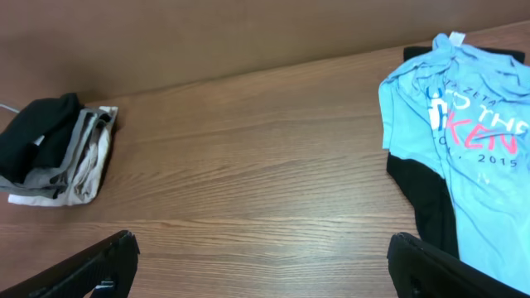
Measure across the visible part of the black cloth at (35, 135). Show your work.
Real size ≈ 22.1 cm
Edge pixels: (18, 182), (49, 98)
Apparent size = √((49 − 18)² + (182 − 98)²) = 90 px
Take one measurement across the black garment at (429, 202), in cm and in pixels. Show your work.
Real size ≈ 6.1 cm
Edge pixels: (415, 210), (448, 193)
Apparent size = √((448 − 415)² + (210 − 193)²) = 37 px
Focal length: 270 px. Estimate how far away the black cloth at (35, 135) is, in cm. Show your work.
Depth = focal length × real size ÷ apparent size = 270 × 22.1 ÷ 90 = 66.3 cm
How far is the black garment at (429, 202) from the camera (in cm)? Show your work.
Depth = focal length × real size ÷ apparent size = 270 × 6.1 ÷ 37 = 44.5 cm
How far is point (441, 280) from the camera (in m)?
0.068
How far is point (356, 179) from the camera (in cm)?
53.0
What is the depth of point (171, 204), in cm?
63.1
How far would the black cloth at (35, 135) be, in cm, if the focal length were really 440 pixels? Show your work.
Depth = focal length × real size ÷ apparent size = 440 × 22.1 ÷ 90 = 108.0 cm
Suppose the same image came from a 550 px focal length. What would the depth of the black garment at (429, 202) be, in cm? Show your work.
Depth = focal length × real size ÷ apparent size = 550 × 6.1 ÷ 37 = 90.7 cm
